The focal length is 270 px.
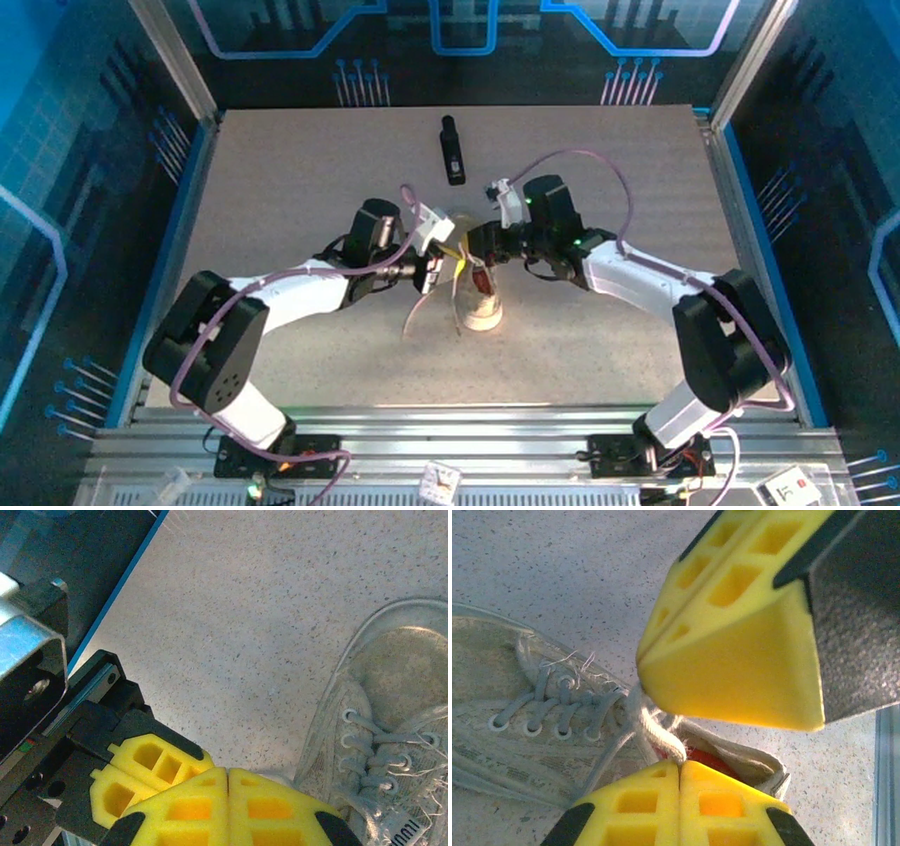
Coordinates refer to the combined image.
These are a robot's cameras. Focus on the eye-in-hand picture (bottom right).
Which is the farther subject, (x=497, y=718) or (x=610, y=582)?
(x=610, y=582)

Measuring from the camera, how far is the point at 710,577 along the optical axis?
0.06 metres

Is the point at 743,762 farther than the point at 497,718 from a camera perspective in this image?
Yes

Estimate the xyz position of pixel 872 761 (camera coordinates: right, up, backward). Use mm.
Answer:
(224, -95, -308)

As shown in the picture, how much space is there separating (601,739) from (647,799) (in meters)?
0.07

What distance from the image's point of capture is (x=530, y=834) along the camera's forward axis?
153mm

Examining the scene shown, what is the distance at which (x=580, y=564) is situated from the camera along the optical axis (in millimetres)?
271

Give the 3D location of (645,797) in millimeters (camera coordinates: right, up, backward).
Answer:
(-8, -32, -72)

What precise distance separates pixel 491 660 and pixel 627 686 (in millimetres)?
80

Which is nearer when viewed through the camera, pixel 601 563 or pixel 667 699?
pixel 667 699

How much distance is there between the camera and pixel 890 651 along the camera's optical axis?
0.05 meters

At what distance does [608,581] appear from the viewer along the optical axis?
276mm

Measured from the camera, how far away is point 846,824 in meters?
0.25

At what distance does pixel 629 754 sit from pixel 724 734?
0.13 m

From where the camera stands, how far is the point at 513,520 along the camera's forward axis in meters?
0.26

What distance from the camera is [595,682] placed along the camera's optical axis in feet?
0.53

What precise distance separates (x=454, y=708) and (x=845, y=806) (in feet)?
1.04
